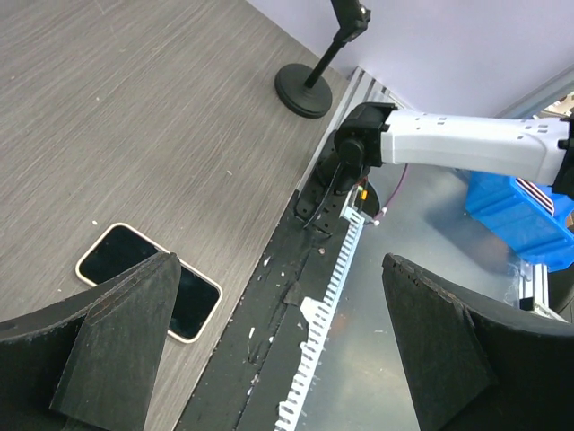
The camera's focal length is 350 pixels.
[request] Where along the depth axis is pixel (554, 55), counting from the camera?
(a) 29 cm
(b) 126 cm
(c) 61 cm
[reply] (c)
[request] depth of pixel (342, 147)
(a) 47 cm
(b) 28 cm
[reply] (a)
[request] Depth-wise, how much farther is pixel (380, 285) than pixel (16, 389)?
(a) 106 cm
(b) 48 cm
[reply] (b)
[request] Estimate the distance from the camera to pixel (95, 100).
(a) 97 cm
(b) 66 cm
(c) 45 cm
(d) 142 cm
[reply] (c)
[request] In this image, which is closer: pixel (244, 58) or pixel (349, 385)?
(a) pixel (349, 385)
(b) pixel (244, 58)
[reply] (a)
[request] If you measured straight from pixel (349, 385) to pixel (380, 285) with a ruler, what would you get?
(a) 23 cm
(b) 34 cm
(c) 16 cm
[reply] (c)
[request] what's the real distance pixel (244, 58) to pixel (342, 147)
(a) 7 cm
(b) 27 cm
(c) 14 cm
[reply] (b)
